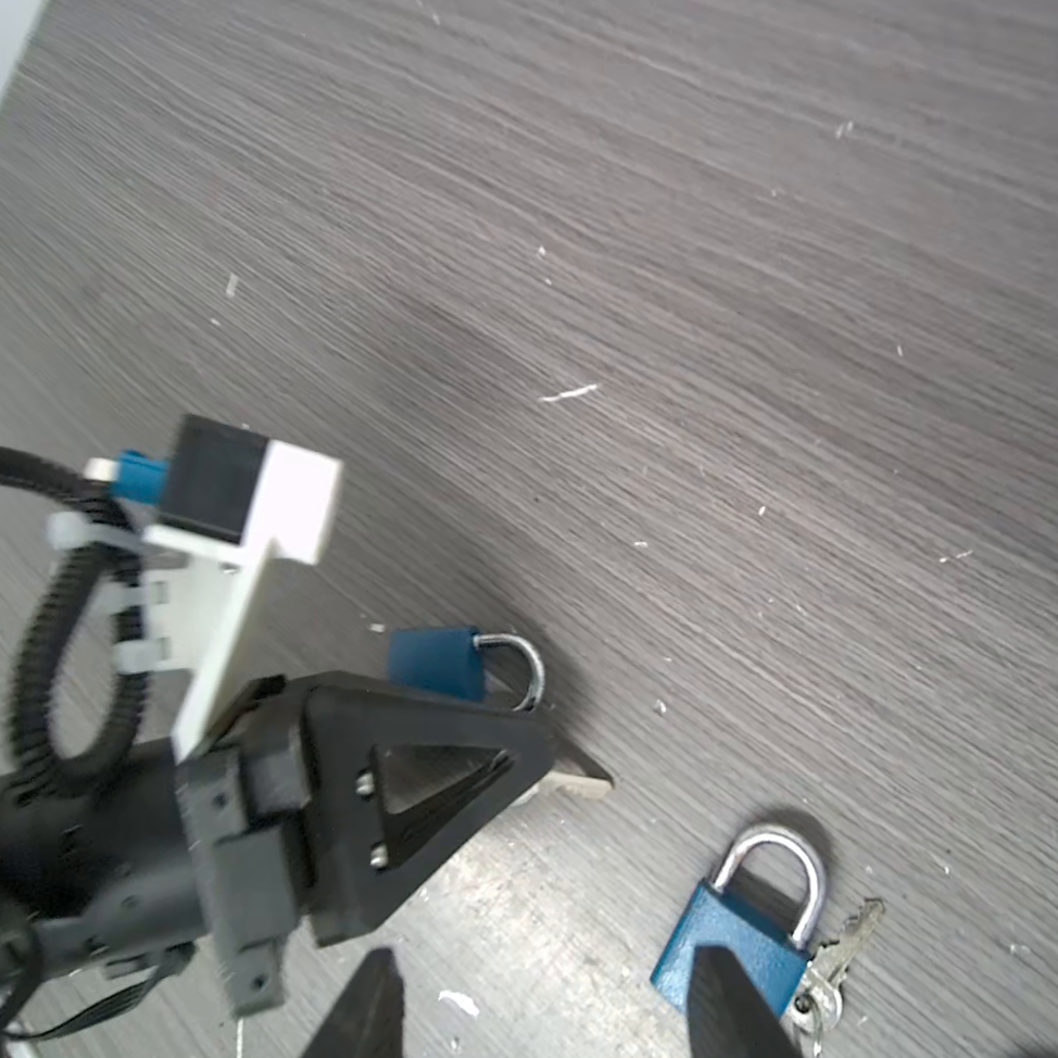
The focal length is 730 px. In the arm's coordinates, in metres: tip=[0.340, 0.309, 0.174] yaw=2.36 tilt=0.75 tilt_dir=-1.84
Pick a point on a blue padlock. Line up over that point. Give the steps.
Blue padlock: at (773, 946)
Spot straight below the gripper: (742, 811)
Gap right in the picture ≈ 0.010 m
Gap up in the picture ≈ -0.034 m
Picture right, in the arm's axes = (cos(yaw), sin(yaw)) = (cos(2.36), sin(2.36)) = (-0.710, 0.704)
Picture up, in the arm's axes = (-sin(yaw), cos(yaw)) = (-0.704, -0.710)
Move = gap right · picture right + gap up · picture up = 0.010 · (-0.710, 0.704) + (-0.034) · (-0.704, -0.710) = (0.017, 0.031) m
Target = tip + move = (0.340, 0.309) + (0.017, 0.031) = (0.357, 0.340) m
Length of the move = √(0.017² + 0.031²) = 0.035 m
Lined up already (within 0.02 m)? 0.035 ≥ 0.02, so no
